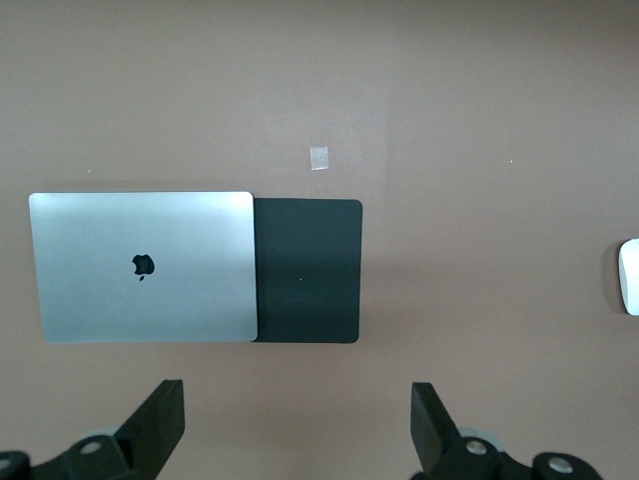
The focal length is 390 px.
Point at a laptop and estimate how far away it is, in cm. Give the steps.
Pixel: (156, 265)
Edge pixels: (36, 268), (254, 265)
Size in pixels = √((254 − 36)² + (268 − 265)²) = 218 px
Real size ≈ 30.0 cm
Distance from the camera = focal length × real size ÷ size in pixels = 390 × 30.0 ÷ 218 = 53.7 cm
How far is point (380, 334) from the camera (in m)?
0.564
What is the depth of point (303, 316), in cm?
55.5
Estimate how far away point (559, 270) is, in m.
0.555
